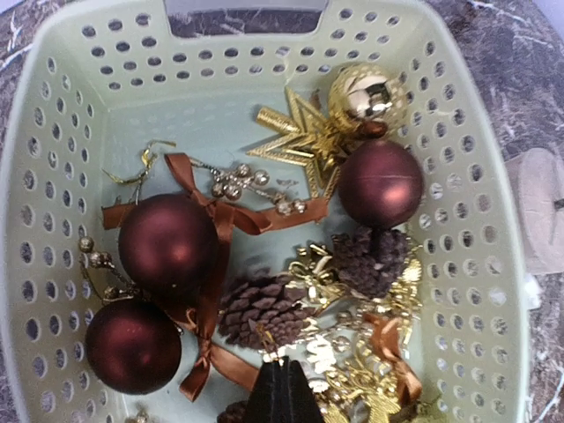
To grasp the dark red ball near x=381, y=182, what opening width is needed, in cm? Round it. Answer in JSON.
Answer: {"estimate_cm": 5}
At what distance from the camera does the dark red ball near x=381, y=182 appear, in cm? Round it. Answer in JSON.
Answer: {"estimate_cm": 14}
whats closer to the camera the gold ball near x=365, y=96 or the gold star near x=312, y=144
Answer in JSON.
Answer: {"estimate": "gold ball"}
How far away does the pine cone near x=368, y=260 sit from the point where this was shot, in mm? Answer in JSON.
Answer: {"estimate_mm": 140}
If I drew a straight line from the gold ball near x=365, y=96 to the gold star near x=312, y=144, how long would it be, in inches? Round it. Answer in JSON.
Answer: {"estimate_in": 2}
